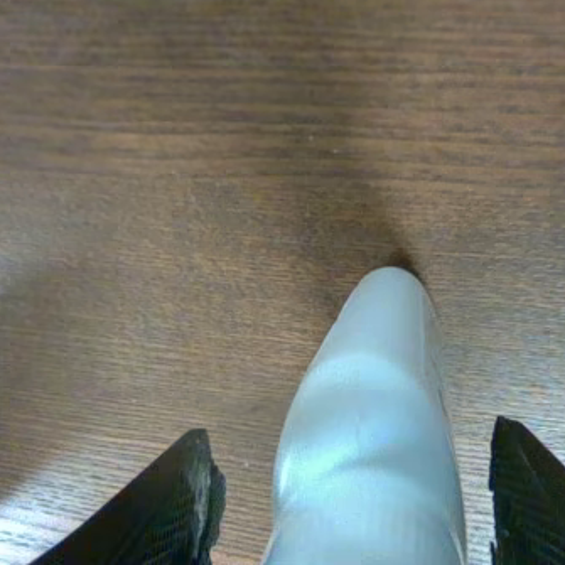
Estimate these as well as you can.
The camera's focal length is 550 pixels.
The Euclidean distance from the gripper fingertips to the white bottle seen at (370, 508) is 0.7 inches.
